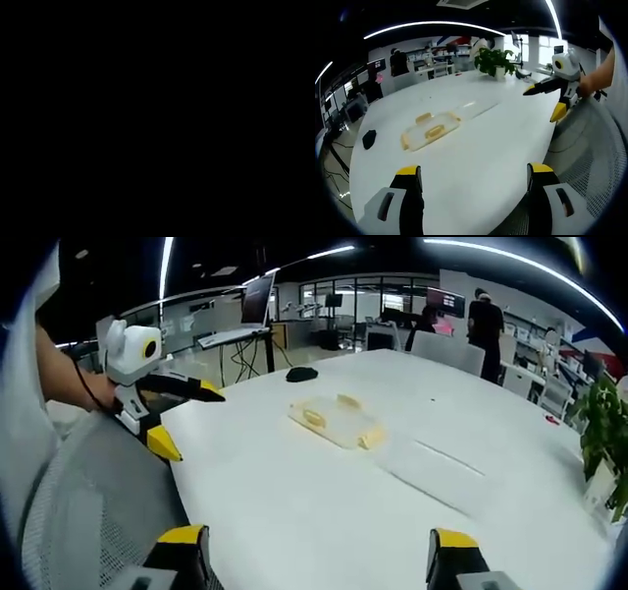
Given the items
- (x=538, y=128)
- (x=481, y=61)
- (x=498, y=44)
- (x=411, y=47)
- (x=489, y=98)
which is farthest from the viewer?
(x=498, y=44)

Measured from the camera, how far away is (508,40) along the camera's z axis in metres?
4.344

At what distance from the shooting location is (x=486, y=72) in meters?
0.864

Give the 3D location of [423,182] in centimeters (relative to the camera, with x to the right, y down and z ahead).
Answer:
(-10.5, 13.3, 16.4)

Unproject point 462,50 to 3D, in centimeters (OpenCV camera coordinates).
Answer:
(-59.5, -341.1, 448.3)

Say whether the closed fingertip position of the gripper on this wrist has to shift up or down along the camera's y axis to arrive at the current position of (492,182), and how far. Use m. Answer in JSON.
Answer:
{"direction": "down", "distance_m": 0.073}

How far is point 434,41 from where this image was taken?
3927mm

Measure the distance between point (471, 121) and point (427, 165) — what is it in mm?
196

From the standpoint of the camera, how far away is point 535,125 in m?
0.303

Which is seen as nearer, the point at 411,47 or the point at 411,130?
the point at 411,130

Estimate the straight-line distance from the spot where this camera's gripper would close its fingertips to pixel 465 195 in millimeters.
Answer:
93

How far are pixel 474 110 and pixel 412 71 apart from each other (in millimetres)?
1011

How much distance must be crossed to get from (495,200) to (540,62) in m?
5.789

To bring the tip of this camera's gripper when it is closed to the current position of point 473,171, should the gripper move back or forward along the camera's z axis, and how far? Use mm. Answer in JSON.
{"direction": "forward", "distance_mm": 67}

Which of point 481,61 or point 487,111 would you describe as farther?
point 481,61

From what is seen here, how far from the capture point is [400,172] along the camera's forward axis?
72 mm

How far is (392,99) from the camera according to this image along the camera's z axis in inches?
24.41

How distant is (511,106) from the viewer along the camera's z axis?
41.9 centimetres

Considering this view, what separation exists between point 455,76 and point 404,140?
0.947m

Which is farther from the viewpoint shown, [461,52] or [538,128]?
[461,52]

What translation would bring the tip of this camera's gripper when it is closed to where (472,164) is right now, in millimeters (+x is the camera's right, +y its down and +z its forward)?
(-2, 49, 83)

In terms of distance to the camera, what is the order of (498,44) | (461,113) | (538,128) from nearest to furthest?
(538,128) < (461,113) < (498,44)

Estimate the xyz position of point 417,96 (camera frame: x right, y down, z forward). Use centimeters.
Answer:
(-37.1, -14.1, 59.8)

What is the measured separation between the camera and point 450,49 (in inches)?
144.05

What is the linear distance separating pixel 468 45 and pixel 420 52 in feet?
8.336

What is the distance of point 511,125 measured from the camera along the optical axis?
312 mm

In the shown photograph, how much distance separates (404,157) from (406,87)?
0.963 meters
